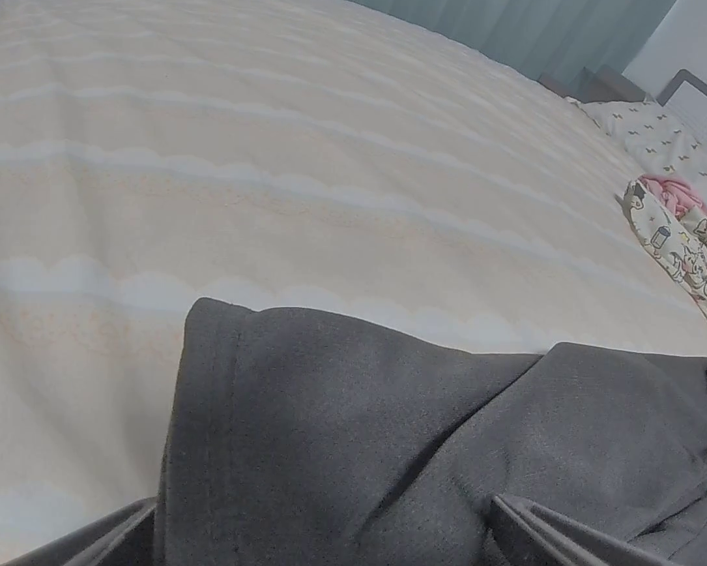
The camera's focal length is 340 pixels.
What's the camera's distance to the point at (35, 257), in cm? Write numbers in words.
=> nine centimetres
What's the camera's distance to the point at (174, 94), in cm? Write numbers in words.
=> twenty centimetres
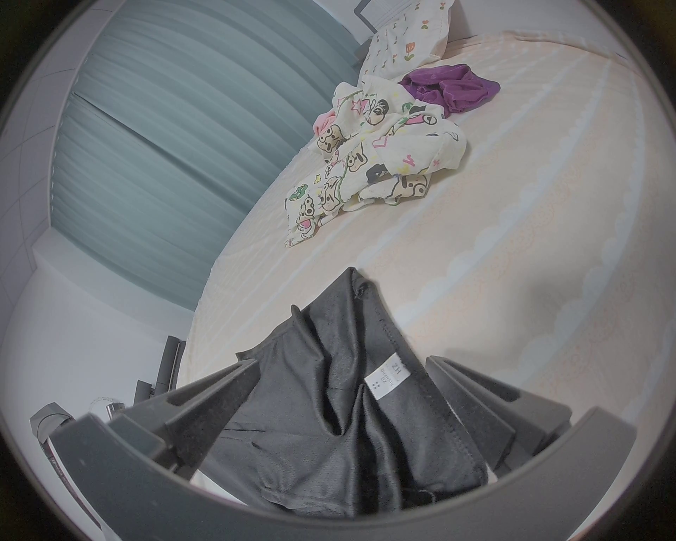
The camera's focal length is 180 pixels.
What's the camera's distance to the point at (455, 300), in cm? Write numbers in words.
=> eleven centimetres
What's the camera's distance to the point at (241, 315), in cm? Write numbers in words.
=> thirty-seven centimetres
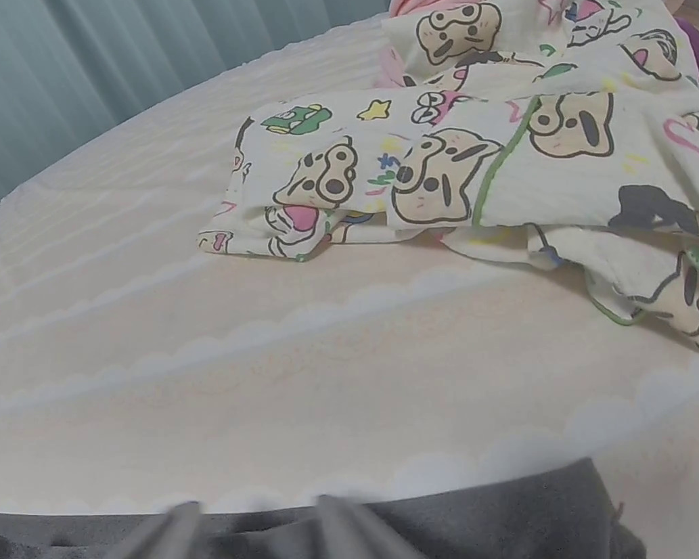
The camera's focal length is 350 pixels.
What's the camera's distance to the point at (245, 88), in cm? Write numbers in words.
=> fifty-nine centimetres
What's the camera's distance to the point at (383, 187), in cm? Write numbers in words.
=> seventeen centimetres
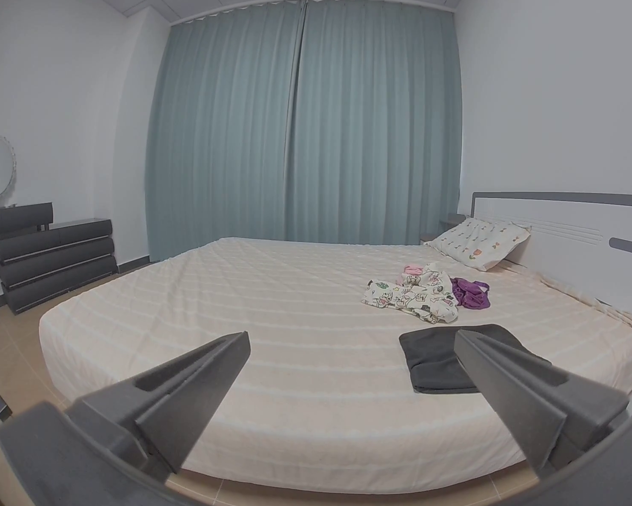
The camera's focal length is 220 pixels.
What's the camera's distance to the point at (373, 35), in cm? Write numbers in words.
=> one hundred forty-eight centimetres
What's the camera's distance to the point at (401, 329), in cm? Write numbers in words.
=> fifty-nine centimetres
